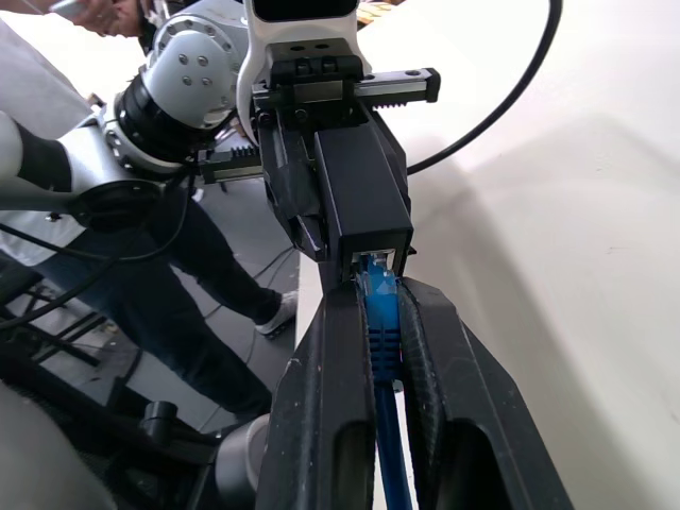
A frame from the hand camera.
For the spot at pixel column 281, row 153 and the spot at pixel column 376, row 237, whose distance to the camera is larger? The spot at pixel column 281, row 153
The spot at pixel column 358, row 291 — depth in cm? Around 8.7 centimetres
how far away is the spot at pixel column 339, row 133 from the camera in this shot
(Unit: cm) Around 13.5 centimetres
